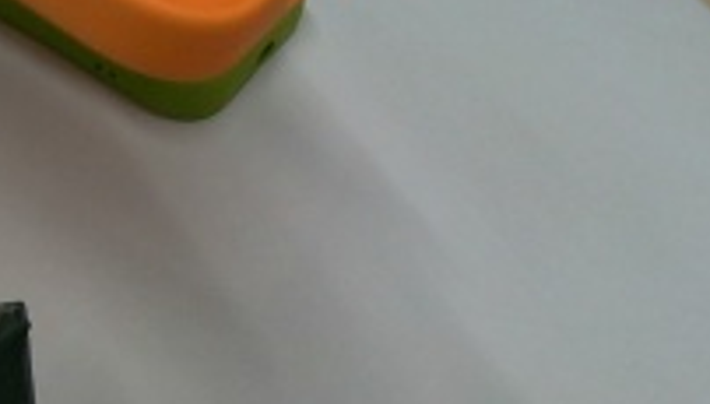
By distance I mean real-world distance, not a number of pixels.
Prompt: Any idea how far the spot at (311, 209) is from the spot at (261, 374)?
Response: The 3D distance between the spot at (311, 209) and the spot at (261, 374) comes to 5.2 cm.

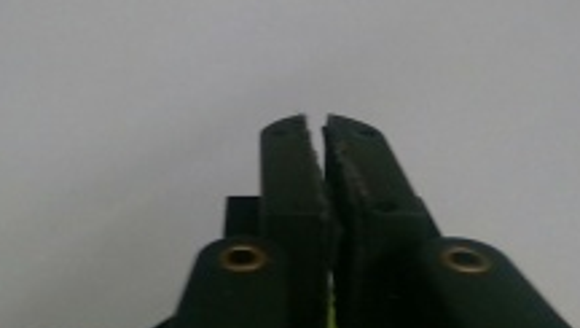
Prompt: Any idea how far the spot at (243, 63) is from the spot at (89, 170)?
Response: The 3D distance between the spot at (243, 63) and the spot at (89, 170) comes to 7.1 cm.

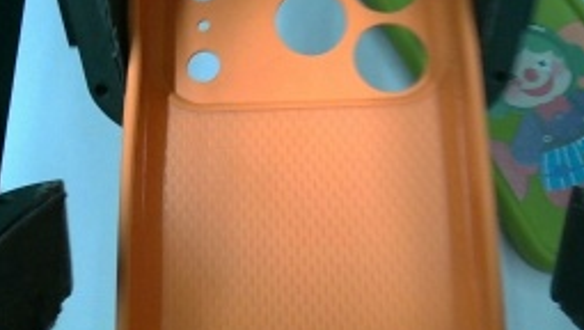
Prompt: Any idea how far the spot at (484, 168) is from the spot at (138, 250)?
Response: The 3D distance between the spot at (484, 168) and the spot at (138, 250) comes to 7.3 cm.

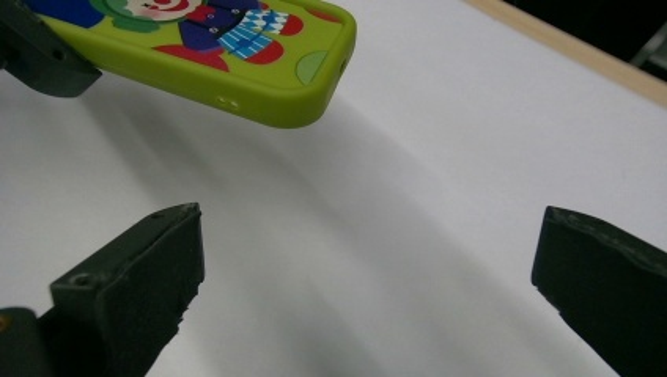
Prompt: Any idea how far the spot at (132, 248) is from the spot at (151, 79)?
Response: The 3D distance between the spot at (132, 248) and the spot at (151, 79) comes to 7.7 cm.

